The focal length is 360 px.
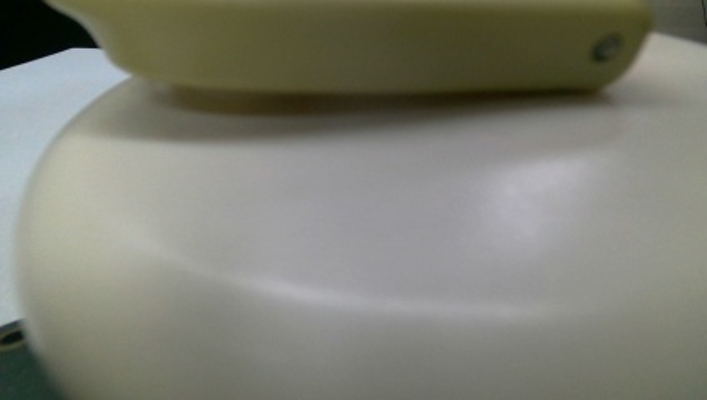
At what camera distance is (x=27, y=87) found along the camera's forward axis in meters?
0.41

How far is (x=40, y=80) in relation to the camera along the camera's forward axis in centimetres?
42.5

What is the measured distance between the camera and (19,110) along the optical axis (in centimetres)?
35.3

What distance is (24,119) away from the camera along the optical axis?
1.098 ft
